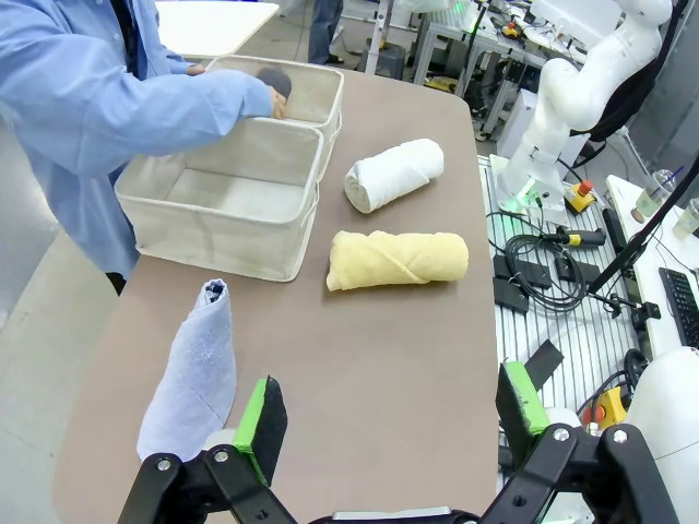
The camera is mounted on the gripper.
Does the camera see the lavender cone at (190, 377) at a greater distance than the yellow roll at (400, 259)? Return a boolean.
False

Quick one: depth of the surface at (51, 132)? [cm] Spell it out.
Thirty-nine centimetres.

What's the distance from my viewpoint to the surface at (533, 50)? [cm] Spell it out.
One hundred ninety-five centimetres.

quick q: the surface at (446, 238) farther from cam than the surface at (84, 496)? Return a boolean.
True

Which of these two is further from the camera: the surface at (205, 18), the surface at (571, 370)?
The surface at (205, 18).

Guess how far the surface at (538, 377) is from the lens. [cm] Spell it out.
Seventy-two centimetres.

